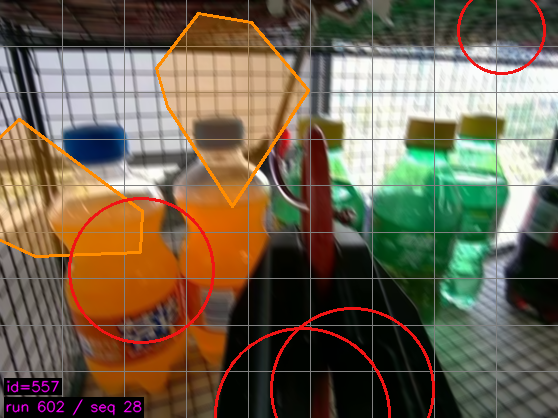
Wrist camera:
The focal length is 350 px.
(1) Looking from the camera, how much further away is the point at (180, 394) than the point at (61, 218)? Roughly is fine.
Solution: 5 cm
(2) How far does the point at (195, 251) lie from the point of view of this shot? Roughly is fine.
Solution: 20 cm
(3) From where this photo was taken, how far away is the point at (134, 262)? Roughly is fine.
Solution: 19 cm
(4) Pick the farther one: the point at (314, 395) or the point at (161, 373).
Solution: The point at (161, 373)
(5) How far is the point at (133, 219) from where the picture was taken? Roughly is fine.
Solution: 18 cm
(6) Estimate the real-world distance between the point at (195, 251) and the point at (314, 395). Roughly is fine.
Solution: 15 cm
